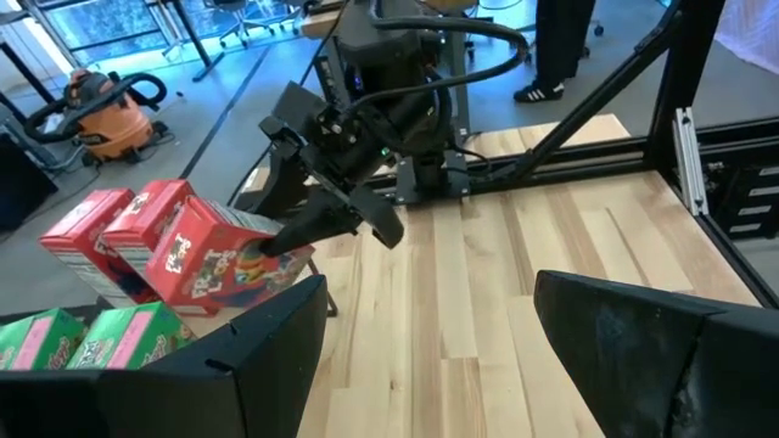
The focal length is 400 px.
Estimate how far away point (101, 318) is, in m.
0.250
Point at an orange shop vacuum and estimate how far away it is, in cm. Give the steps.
Position in the image: (106, 125)
Endpoints: (93, 165), (99, 73)
Size in the image = √((99 − 93)² + (165 − 73)²) = 92 px
Real size ≈ 71.5 cm
Depth = focal length × real size / size in the image = 400 × 71.5 / 92 = 310.9 cm
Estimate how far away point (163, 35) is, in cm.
415.8
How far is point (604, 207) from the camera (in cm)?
60.5
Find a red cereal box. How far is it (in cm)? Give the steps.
Position in the image: (209, 269)
Endpoints: (200, 306), (256, 215)
Size in the image = √((256 − 200)² + (306 − 215)²) = 107 px
Real size ≈ 8.6 cm
Depth = focal length × real size / size in the image = 400 × 8.6 / 107 = 32.1 cm
